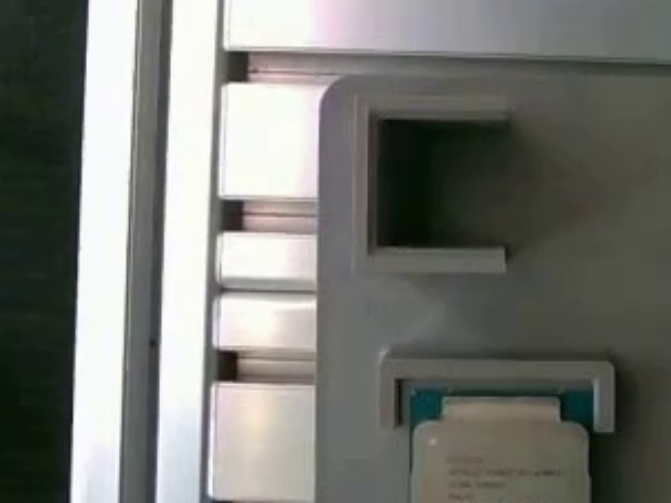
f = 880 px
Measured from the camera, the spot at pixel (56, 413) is 116.0 cm away.
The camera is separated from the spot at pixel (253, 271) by 24.1 cm.
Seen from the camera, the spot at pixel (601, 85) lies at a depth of 21.6 cm.
